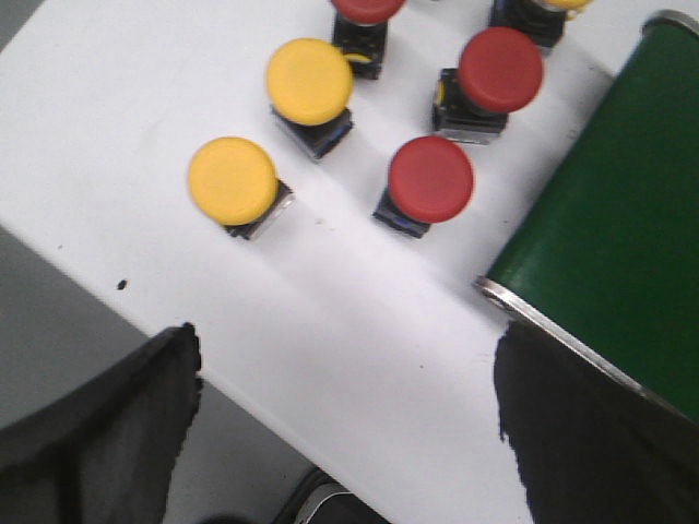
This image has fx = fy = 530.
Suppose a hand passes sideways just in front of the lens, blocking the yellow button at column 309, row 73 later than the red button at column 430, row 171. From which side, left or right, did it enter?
right

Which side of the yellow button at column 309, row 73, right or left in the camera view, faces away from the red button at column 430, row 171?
left

